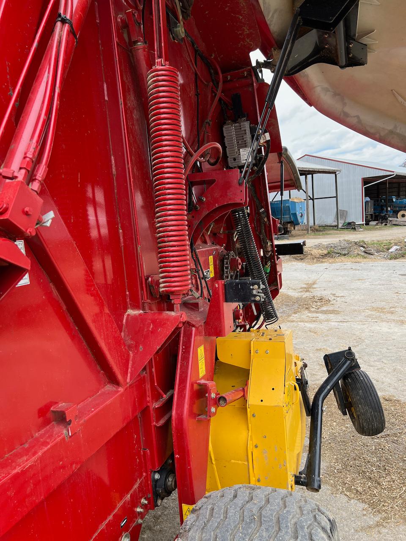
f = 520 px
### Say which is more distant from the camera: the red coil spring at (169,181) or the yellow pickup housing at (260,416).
yellow pickup housing

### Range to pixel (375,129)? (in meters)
2.231

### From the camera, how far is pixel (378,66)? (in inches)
76.7

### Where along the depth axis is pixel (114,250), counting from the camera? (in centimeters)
149.5

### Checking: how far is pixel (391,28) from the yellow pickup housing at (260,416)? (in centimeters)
140.0

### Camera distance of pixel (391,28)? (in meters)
1.759

